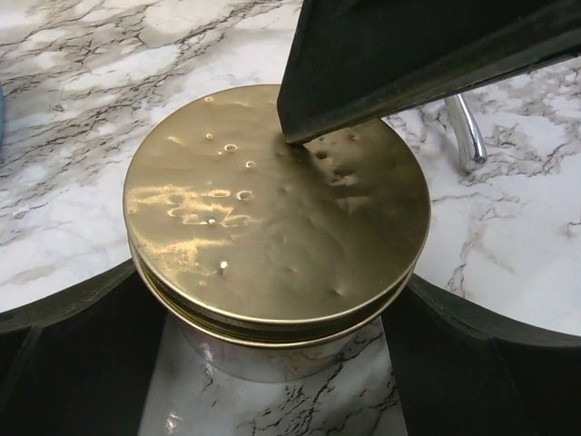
which is deeper the gold lid near (272,200) or the silver scoop near (466,132)
the silver scoop
How far is the gold lid near (272,200) away from the silver scoop near (466,132)?
~0.147 m
I want to know how far the spot at (48,64) is from the camera.
~0.211 m
Measure the spot at (193,86) to the spot at (257,130), straight line.
~0.130 m
Depth of the spot at (193,86) from the viewer?
~0.214 m
Judging from the image, how far is the spot at (48,64) from the spot at (265,14)?
~0.152 m
